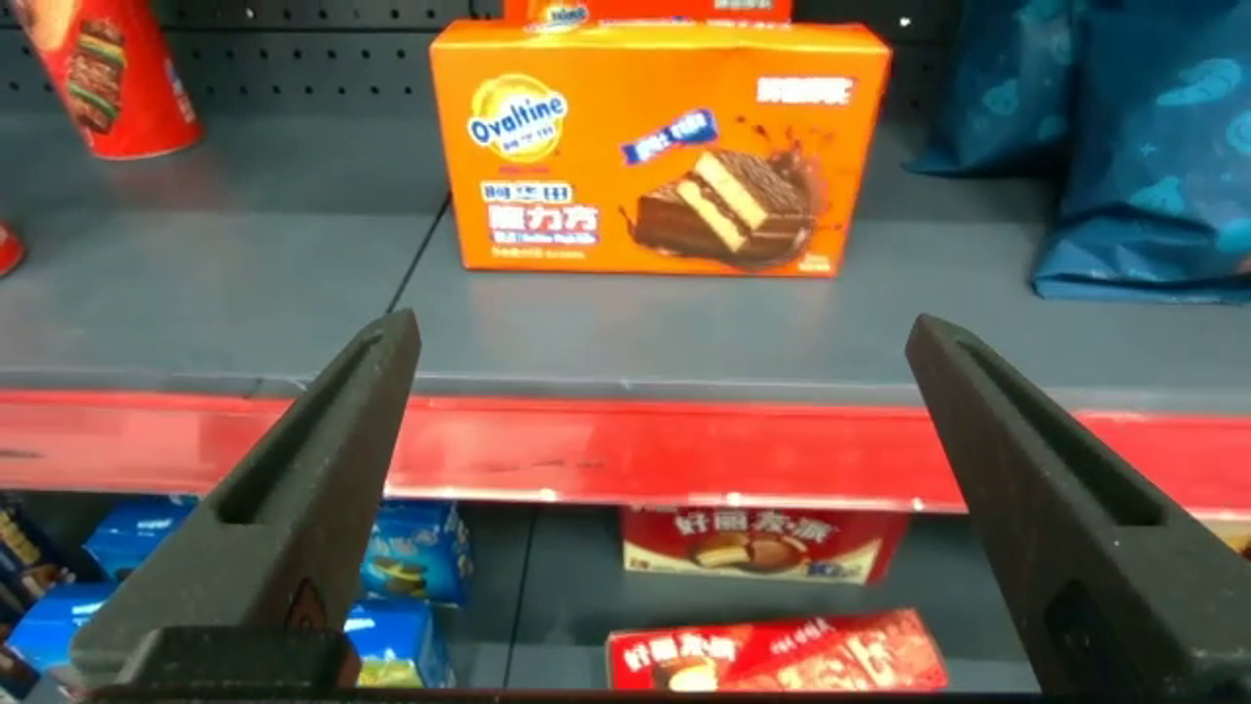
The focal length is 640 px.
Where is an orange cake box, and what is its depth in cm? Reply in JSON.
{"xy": [657, 143], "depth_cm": 28.0}
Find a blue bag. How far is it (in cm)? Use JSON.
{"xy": [1148, 243], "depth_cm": 28.1}
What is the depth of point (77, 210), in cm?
35.6
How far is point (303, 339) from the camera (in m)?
0.267
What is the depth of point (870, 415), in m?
0.242
